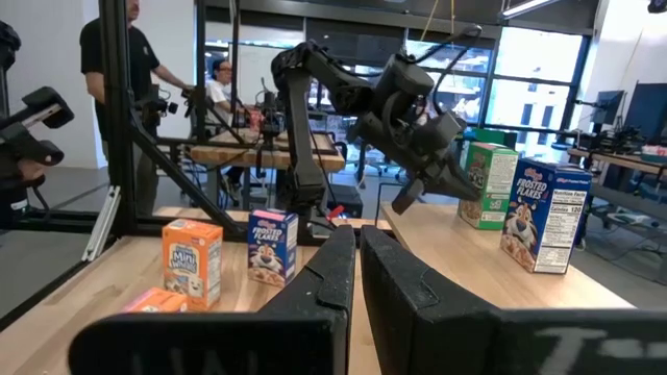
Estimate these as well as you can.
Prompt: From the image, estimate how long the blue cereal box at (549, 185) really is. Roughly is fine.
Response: Approximately 122mm.

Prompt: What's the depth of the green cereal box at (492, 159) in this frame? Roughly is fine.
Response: Approximately 477mm.

